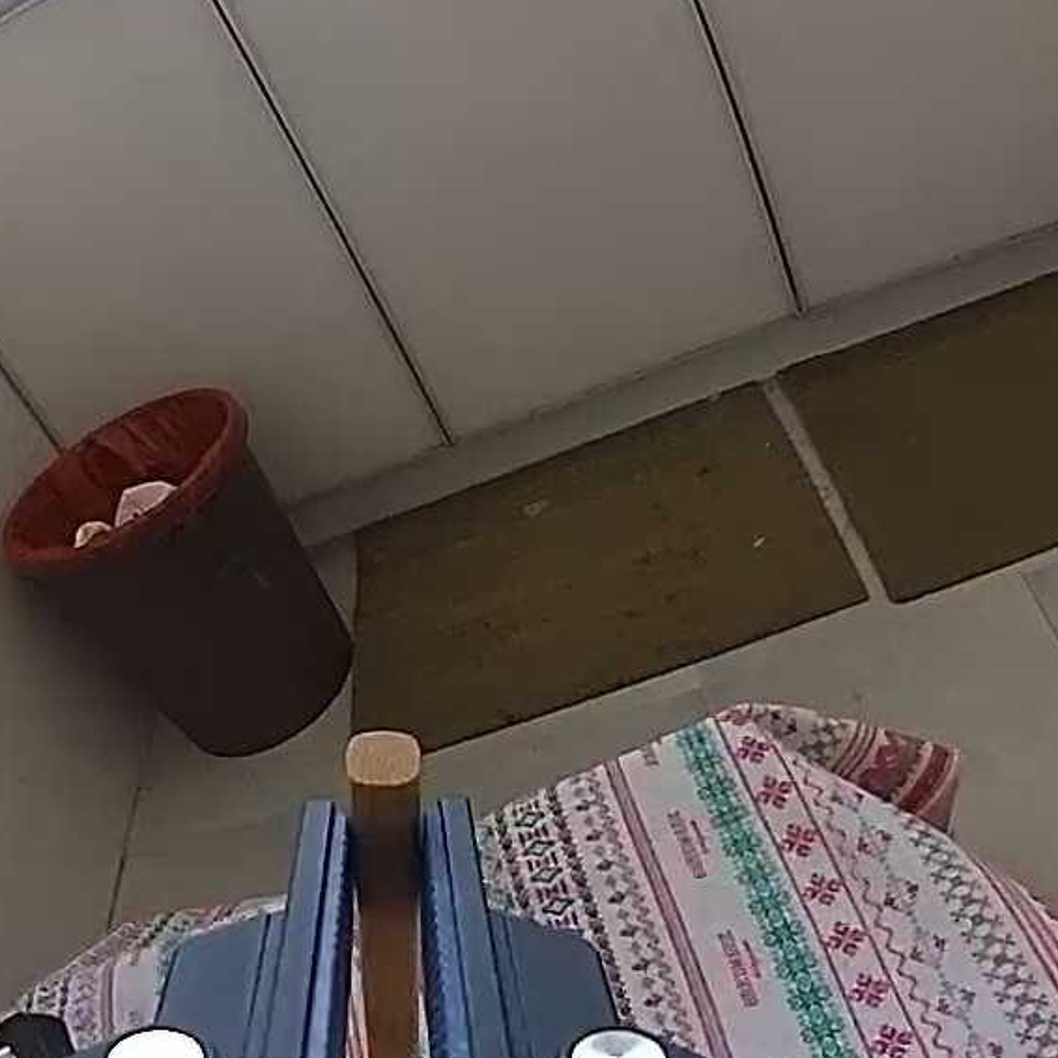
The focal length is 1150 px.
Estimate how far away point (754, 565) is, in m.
1.030
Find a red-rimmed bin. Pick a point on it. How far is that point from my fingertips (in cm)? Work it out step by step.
Where the fingertips would meet: at (399, 872), depth ≈ 12.9 cm
Red-rimmed bin: at (204, 599), depth ≈ 103.5 cm
Forward = object depth - fingertip depth = 103.5 - 12.9 = 90.6 cm
Right of the fingertips ≈ -16.8 cm
Down from the fingertips ≈ 0.4 cm
Straight-line distance = √(forward² + right² + down²) = √(90.6² + (-16.8)² + 0.4²) = 92.1 cm
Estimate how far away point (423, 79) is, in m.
1.001
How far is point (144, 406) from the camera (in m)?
1.153
